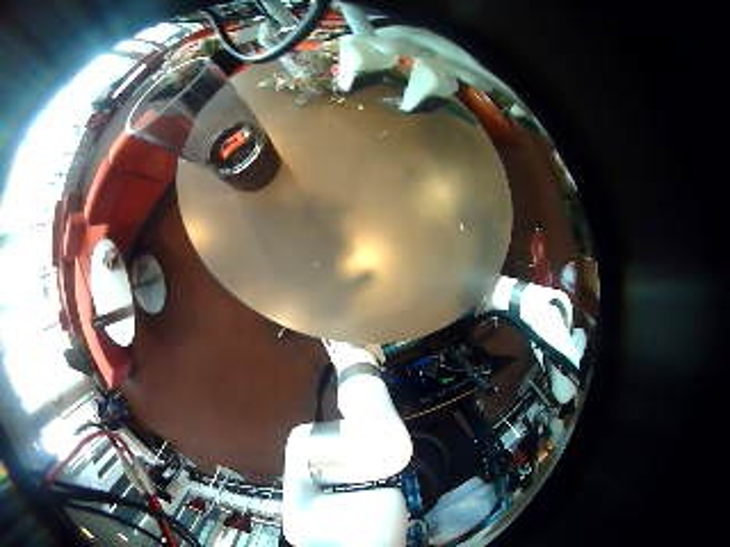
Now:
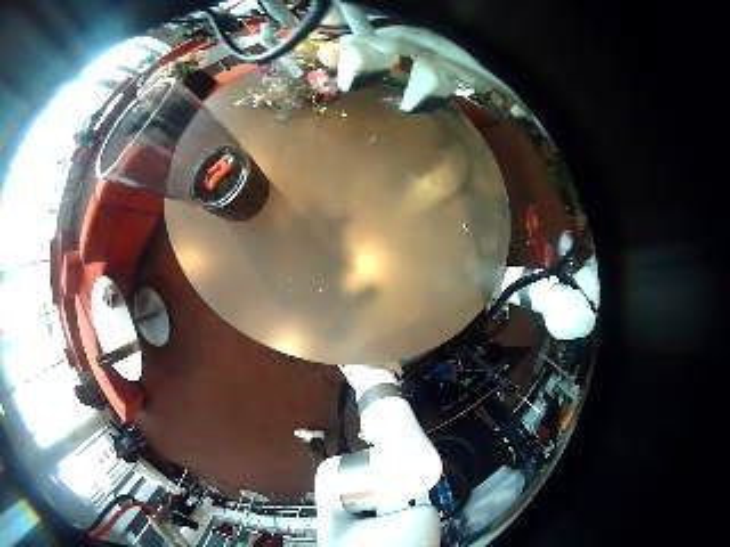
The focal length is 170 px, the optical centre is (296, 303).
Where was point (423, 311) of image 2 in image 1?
[411, 299]
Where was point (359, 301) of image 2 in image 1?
[354, 284]
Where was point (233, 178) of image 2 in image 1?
[247, 151]
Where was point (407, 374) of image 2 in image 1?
[388, 363]
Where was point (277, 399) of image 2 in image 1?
[262, 378]
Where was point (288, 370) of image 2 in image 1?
[276, 350]
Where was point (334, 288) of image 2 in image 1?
[331, 268]
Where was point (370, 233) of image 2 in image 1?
[371, 220]
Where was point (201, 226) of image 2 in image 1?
[211, 192]
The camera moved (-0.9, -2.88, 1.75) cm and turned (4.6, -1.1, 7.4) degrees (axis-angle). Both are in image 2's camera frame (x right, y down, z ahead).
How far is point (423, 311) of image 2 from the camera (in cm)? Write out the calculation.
Match in image 1: (411, 299)
Lens distortion: too large to triangulate
Depth ≈ 28.6 cm
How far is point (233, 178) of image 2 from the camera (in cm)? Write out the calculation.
Match in image 1: (247, 151)
Lens distortion: too large to triangulate
Depth ≈ 20.6 cm
